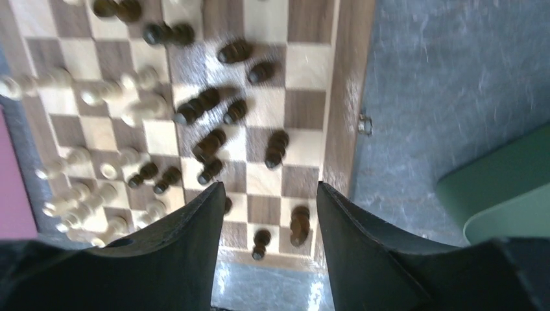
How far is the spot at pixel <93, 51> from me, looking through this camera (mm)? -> It's about 213 mm away.
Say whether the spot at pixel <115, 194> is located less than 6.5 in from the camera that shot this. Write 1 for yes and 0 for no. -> 0
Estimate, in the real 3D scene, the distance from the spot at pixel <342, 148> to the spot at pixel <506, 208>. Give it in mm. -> My estimate is 159 mm.
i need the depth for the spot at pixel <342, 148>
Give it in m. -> Looks like 0.216 m.
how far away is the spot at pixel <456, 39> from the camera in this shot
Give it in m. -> The spot at pixel <456, 39> sits about 0.198 m away.
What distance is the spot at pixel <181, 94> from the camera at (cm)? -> 21.7 cm or so.
